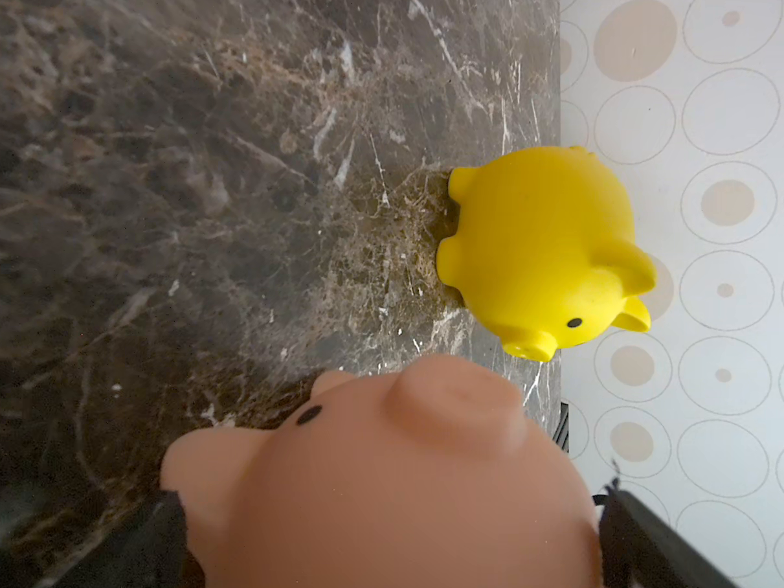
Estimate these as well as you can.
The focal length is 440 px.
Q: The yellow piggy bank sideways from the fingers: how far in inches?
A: Right by 3.1 inches.
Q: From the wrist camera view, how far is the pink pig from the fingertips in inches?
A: Approximately 0.7 inches.
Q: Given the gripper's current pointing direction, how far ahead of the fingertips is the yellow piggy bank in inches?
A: Approximately 5.4 inches.
